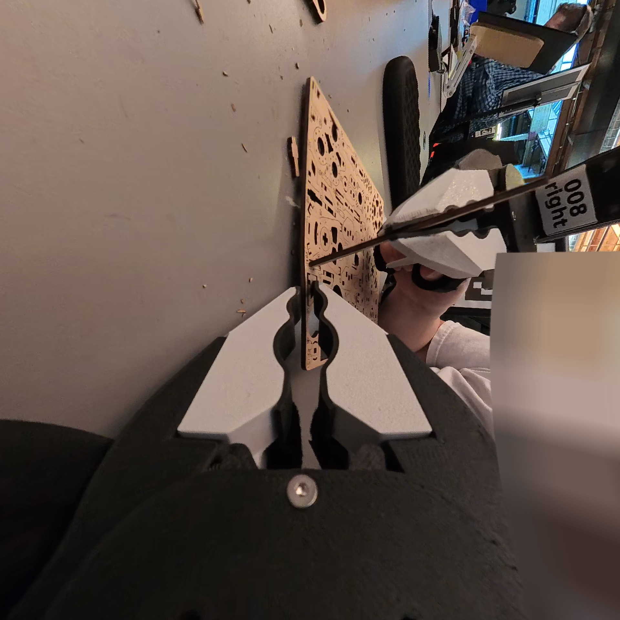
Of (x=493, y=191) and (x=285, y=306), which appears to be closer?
(x=285, y=306)

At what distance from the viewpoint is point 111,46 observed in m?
0.069

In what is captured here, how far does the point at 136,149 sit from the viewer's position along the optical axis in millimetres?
76

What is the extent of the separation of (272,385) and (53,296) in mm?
59

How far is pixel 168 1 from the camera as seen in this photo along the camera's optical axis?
81mm

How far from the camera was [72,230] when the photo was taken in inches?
2.57

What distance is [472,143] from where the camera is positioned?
1.818m

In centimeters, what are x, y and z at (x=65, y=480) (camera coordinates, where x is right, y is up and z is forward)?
(-5.7, -4.0, 6.0)

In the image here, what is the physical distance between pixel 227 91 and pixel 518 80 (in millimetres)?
1983

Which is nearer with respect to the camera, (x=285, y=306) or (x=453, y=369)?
(x=285, y=306)

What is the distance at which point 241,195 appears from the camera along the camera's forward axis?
0.113 meters

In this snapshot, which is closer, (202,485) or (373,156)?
(202,485)

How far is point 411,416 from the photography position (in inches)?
2.67

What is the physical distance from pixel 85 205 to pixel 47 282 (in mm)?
22

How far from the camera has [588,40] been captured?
4011 mm

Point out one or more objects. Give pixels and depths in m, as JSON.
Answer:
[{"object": "laser-cut sheet", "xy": [339, 214], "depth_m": 0.186}]

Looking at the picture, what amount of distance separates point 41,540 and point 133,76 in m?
0.118

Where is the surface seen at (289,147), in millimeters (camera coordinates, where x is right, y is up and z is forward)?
(-11, 88, 142)
